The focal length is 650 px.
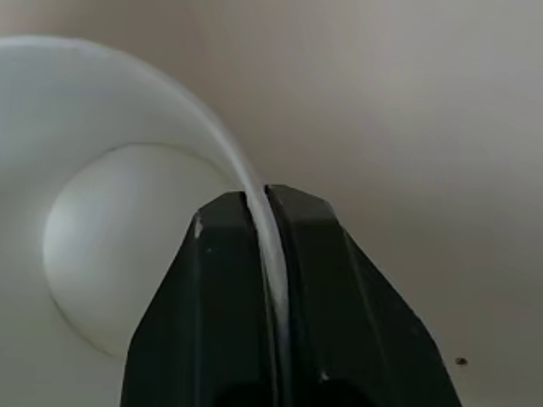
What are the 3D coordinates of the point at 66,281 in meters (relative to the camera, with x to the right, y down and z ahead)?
(-0.047, 0.018, 0.146)

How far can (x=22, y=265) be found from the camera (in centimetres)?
13.9

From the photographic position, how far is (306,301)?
0.229 feet

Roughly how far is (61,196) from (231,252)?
83 millimetres

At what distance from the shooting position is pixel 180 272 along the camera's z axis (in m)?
0.07

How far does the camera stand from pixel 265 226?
0.08 m

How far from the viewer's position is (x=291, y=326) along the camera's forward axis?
7.1 cm

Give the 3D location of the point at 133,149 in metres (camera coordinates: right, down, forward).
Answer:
(-0.030, -0.012, 0.140)

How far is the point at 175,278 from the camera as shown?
7.3 centimetres

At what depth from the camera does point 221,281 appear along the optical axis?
2.81 inches

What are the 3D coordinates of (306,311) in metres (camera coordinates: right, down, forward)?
(0.003, 0.011, 0.069)

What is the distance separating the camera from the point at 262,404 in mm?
65

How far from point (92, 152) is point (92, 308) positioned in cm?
3.5

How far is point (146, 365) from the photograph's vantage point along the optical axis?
0.217 feet
